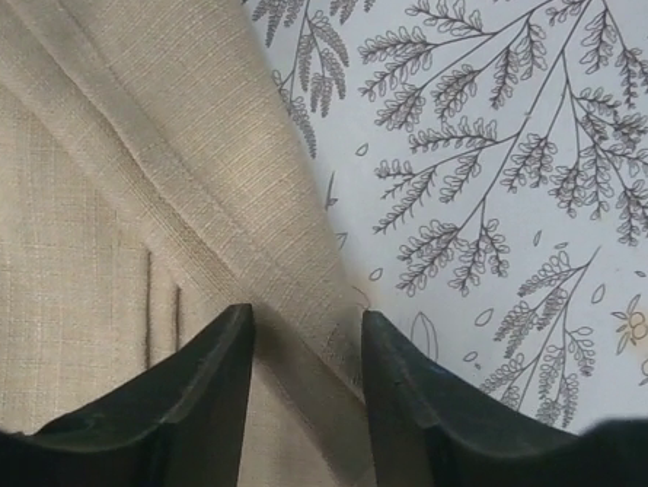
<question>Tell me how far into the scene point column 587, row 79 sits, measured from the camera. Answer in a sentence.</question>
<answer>Point column 587, row 79 has a depth from the camera of 17.1 centimetres.</answer>
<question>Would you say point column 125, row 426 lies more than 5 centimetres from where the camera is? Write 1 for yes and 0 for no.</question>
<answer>1</answer>
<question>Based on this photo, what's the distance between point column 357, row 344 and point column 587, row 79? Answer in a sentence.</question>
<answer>In the real scene, point column 357, row 344 and point column 587, row 79 are separated by 10.4 centimetres, point to point.</answer>
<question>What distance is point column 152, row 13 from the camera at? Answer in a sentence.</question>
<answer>The z-distance from the camera to point column 152, row 13 is 15.5 centimetres.</answer>
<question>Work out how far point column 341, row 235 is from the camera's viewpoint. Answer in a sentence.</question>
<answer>The z-distance from the camera to point column 341, row 235 is 17.3 centimetres.</answer>
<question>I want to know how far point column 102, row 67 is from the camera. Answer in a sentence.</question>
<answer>The range from the camera to point column 102, row 67 is 15.5 centimetres.</answer>
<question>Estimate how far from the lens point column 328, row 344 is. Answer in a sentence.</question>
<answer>The z-distance from the camera to point column 328, row 344 is 16.3 centimetres.</answer>
